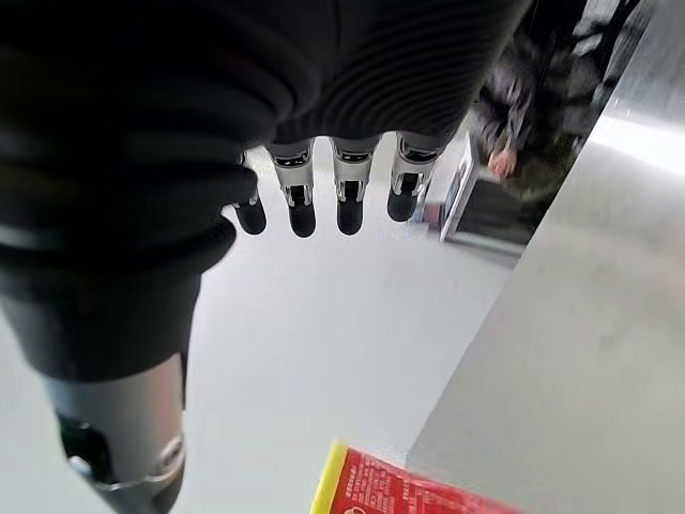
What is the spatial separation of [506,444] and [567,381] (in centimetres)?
12.0

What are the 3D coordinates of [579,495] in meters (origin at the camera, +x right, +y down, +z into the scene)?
(0.192, 0.168, 0.255)

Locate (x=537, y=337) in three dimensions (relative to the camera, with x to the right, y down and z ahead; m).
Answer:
(0.244, 0.074, 0.391)

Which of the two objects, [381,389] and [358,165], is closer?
[358,165]

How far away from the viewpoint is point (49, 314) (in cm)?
4.9

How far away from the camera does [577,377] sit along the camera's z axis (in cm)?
30.3

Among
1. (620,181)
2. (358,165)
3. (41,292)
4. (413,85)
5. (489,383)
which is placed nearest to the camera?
(41,292)

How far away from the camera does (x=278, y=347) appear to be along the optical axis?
3.303 feet

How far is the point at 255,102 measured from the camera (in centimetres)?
5.7

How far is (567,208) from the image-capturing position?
16.15 inches

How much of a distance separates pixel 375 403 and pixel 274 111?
3.186 ft

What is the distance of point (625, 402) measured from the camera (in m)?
0.239

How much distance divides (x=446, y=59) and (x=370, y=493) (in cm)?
17.8

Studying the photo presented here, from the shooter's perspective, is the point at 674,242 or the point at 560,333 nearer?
the point at 674,242

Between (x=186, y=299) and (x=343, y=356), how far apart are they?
0.997 m

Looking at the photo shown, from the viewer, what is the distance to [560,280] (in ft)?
1.255

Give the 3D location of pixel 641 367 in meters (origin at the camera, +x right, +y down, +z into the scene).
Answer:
(0.221, 0.066, 0.236)

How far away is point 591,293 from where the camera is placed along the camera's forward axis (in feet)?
1.044

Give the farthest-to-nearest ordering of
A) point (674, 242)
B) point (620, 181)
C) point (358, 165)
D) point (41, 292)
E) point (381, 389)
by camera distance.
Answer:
point (381, 389)
point (620, 181)
point (674, 242)
point (358, 165)
point (41, 292)

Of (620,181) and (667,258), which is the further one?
(620,181)

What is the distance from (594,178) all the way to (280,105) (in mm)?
436

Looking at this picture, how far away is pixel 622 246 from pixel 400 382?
779 mm

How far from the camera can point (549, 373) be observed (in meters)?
0.348
